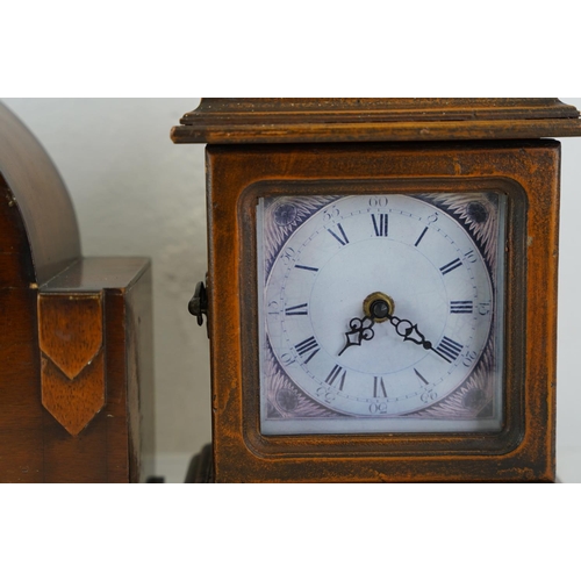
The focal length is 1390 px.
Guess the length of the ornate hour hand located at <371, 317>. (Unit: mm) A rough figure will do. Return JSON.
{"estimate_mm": 30}
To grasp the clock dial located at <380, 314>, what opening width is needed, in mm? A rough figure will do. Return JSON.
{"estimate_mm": 97}
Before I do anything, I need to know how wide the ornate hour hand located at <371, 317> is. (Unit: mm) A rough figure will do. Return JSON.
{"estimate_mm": 11}
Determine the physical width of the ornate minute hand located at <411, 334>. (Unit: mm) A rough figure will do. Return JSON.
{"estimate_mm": 8}
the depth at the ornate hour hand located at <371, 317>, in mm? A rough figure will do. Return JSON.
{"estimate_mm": 552}
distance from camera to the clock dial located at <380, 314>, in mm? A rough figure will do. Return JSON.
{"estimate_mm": 548}
